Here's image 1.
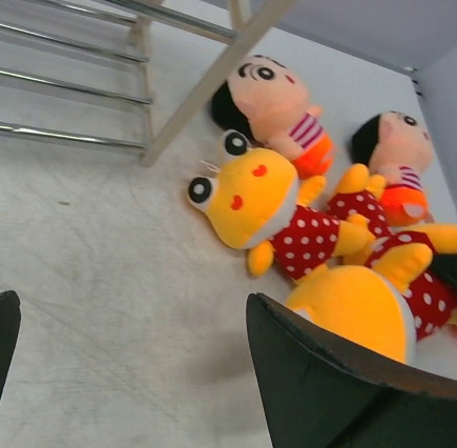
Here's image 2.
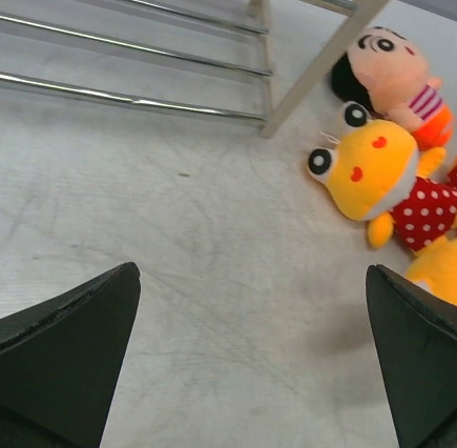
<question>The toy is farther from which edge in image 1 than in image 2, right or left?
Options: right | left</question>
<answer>right</answer>
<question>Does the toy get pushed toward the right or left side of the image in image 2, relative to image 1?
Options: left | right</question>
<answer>right</answer>
